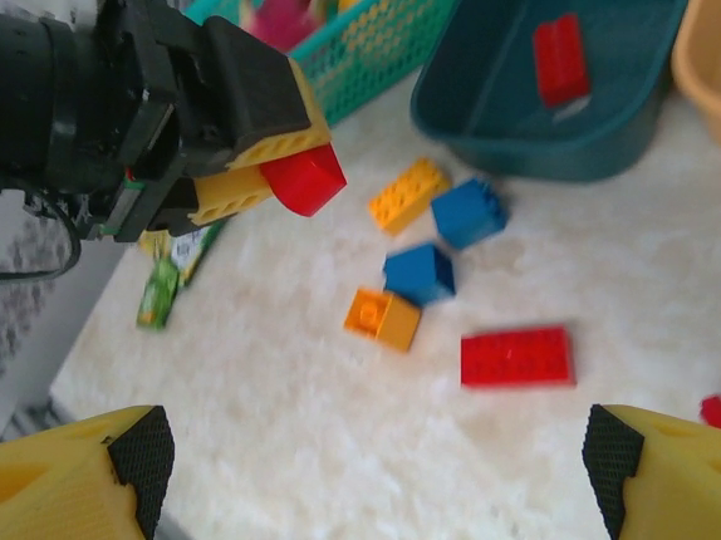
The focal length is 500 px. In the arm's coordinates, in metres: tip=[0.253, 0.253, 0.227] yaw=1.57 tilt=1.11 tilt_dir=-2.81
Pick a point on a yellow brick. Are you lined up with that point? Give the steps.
Yellow brick: at (403, 201)
Spot straight below the gripper: (617, 504)
Error right in the image ~ -0.100 m
Error up in the image ~ 0.216 m
Image right, in the arm's axes = (cos(yaw), sin(yaw)) = (cos(1.57), sin(1.57)) = (0.001, 1.000)
Image up, in the arm's axes = (-sin(yaw), cos(yaw)) = (-1.000, 0.001)
Move = error right * image right + error up * image up = -0.100 * (0.001, 1.000) + 0.216 * (-1.000, 0.001) = (-0.216, -0.100) m
Target = tip + move = (0.253, 0.253) + (-0.216, -0.100) = (0.037, 0.153) m
Distance to move = sqrt((-0.216)**2 + (-0.100)**2) = 0.238 m
Lined up (within 0.02 m)? 0.238 >= 0.02, so no
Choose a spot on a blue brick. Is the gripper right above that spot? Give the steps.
Blue brick: at (470, 214)
Spot straight below the gripper: (617, 504)
Error right in the image ~ -0.043 m
Error up in the image ~ 0.175 m
Image right, in the arm's axes = (cos(yaw), sin(yaw)) = (cos(1.57), sin(1.57)) = (0.001, 1.000)
Image up, in the arm's axes = (-sin(yaw), cos(yaw)) = (-1.000, 0.001)
Move = error right * image right + error up * image up = -0.043 * (0.001, 1.000) + 0.175 * (-1.000, 0.001) = (-0.175, -0.043) m
Target = tip + move = (0.253, 0.253) + (-0.175, -0.043) = (0.078, 0.210) m
Distance to move = sqrt((-0.175)**2 + (-0.043)**2) = 0.180 m
Lined up (within 0.02 m)? 0.180 >= 0.02, so no
